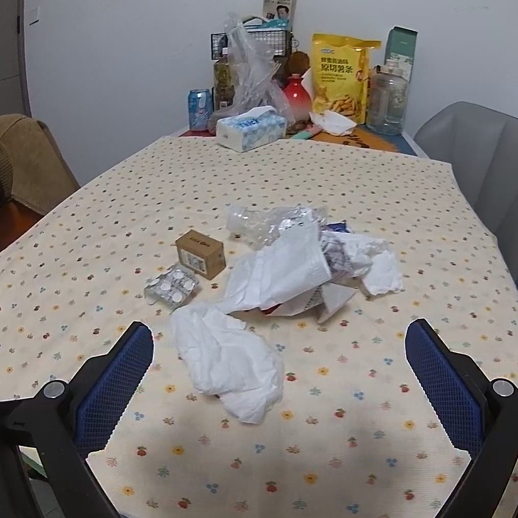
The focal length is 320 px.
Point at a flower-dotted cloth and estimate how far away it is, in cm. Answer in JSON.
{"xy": [352, 465], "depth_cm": 16.0}
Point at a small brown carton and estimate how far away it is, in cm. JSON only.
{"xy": [199, 252], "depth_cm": 30.0}
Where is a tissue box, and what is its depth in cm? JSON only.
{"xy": [256, 128], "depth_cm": 63.8}
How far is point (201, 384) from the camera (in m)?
0.181
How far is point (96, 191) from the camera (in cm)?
47.9
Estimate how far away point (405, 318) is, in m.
0.273
